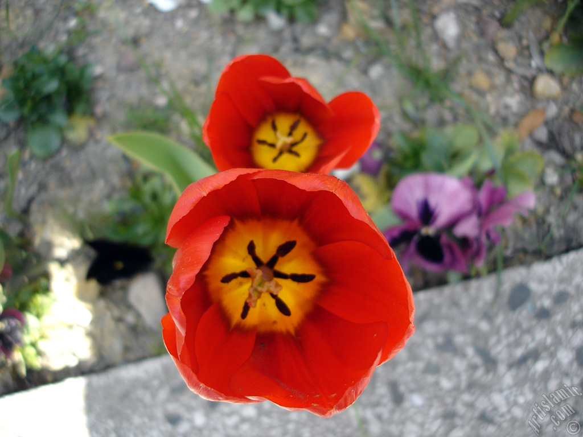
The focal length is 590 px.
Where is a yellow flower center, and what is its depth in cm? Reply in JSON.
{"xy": [265, 274], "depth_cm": 19.8}
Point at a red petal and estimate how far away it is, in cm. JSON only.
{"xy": [312, 364], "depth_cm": 18.9}
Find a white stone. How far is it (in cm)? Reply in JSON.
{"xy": [147, 298], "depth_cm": 28.6}
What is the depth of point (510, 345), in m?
0.286
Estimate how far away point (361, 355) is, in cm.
18.1
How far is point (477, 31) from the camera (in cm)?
31.8
